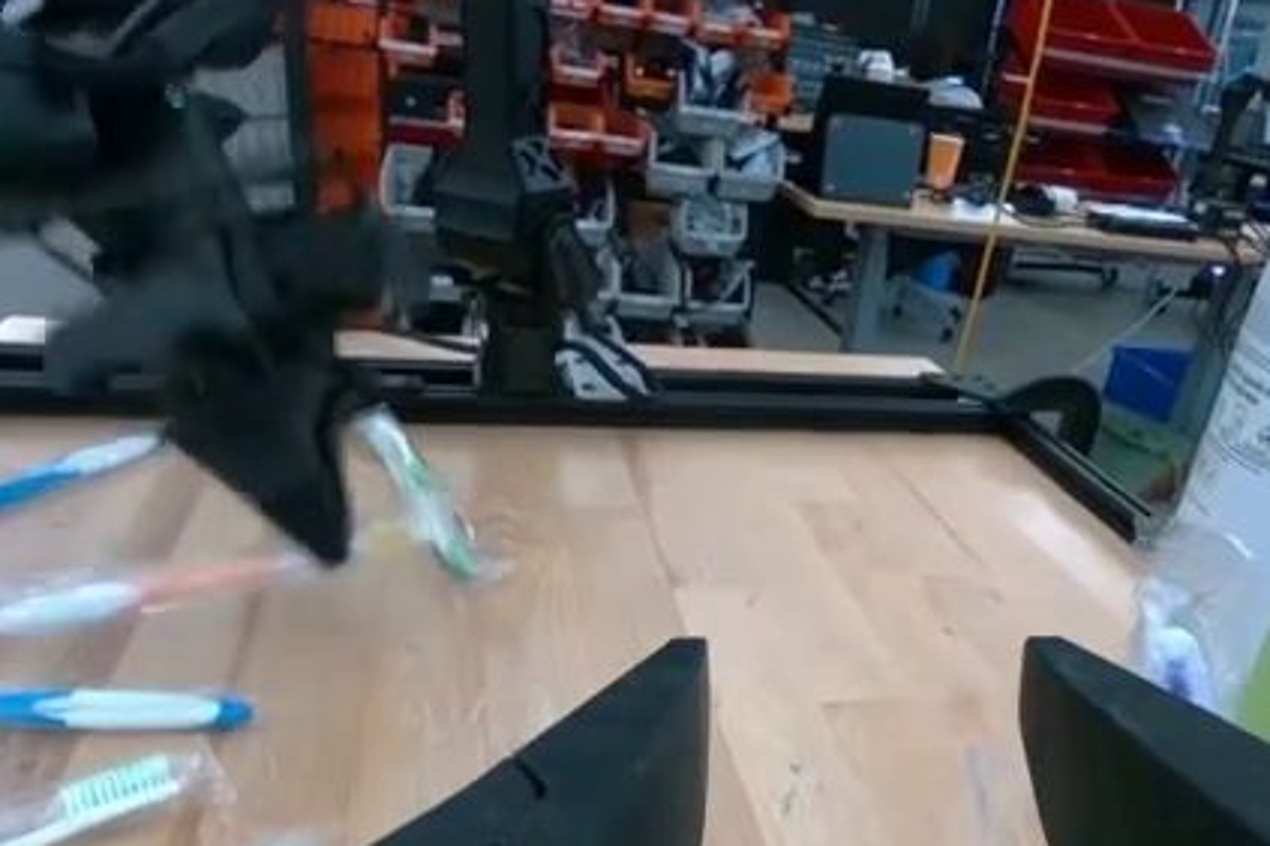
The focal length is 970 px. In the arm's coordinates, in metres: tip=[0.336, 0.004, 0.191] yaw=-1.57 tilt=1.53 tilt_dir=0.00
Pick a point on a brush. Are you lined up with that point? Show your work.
Brush: at (421, 505)
Going straight down, the gripper lands: below the image
Gap right in the image ≈ -0.178 m
Gap up in the image ≈ 0.368 m
Image right, in the arm's axes = (cos(yaw), sin(yaw)) = (cos(-1.57), sin(-1.57)) = (0.001, -1.000)
Image up, in the arm's axes = (-sin(yaw), cos(yaw)) = (1.000, 0.001)
Move = gap right · image right + gap up · image up = -0.178 · (0.001, -1.000) + 0.368 · (1.000, 0.001) = (0.368, 0.178) m
Goal = tip + move = (0.336, 0.004) + (0.368, 0.178) = (0.704, 0.182) m
Distance to move = √(0.368² + 0.178²) = 0.409 m
Lined up (within 0.02 m)? 0.409 ≥ 0.02, so no
